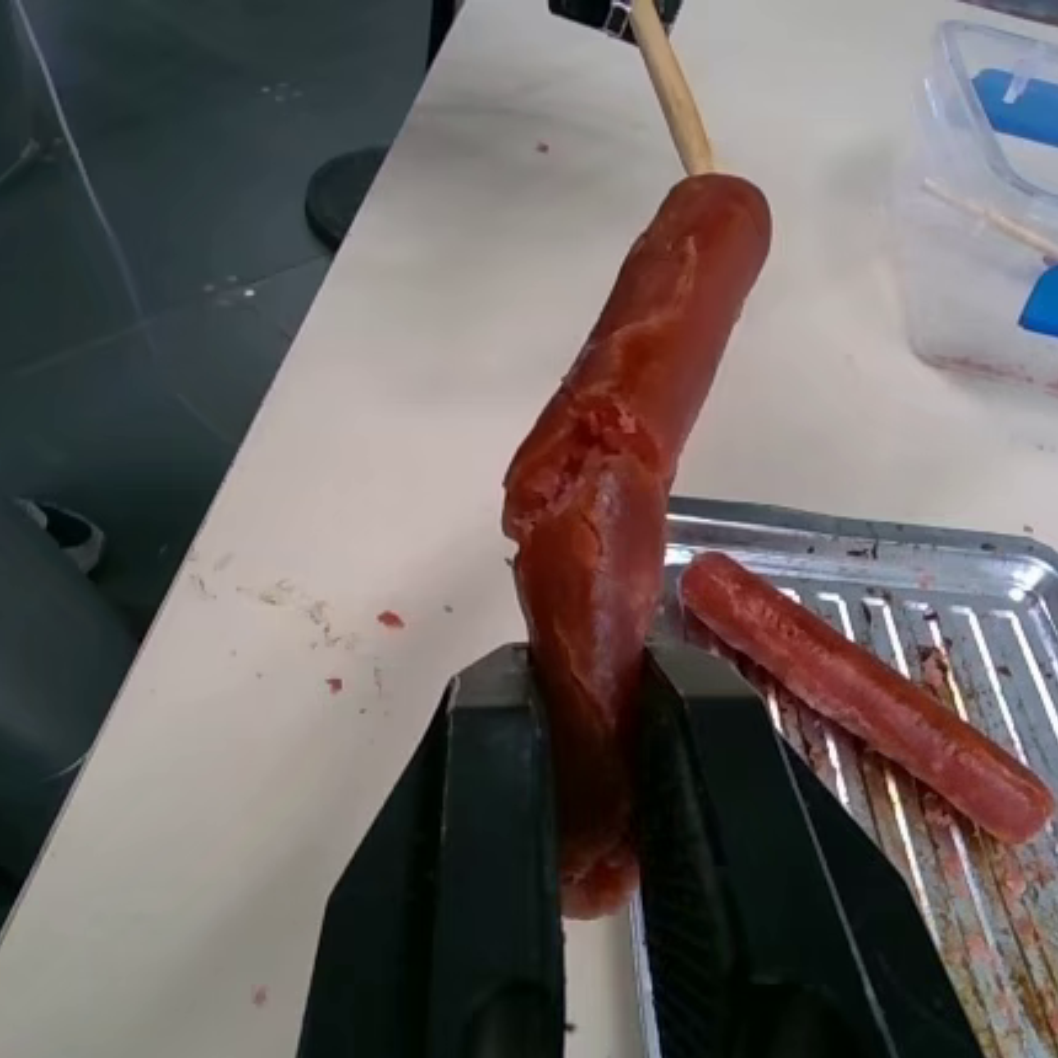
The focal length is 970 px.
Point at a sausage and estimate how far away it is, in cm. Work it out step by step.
Position in the image: (837, 677)
Opposite edges: (685, 574), (1046, 822)
Apparent size = √((1046 − 685)² + (822 − 574)²) = 438 px
True size ≈ 9.3 cm
Distance from the camera = focal length × true size ÷ apparent size = 970 × 9.3 ÷ 438 = 20.6 cm
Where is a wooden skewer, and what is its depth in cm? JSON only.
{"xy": [668, 79], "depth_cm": 15.7}
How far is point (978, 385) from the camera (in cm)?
34.0
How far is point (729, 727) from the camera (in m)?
0.074
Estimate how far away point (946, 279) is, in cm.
31.8
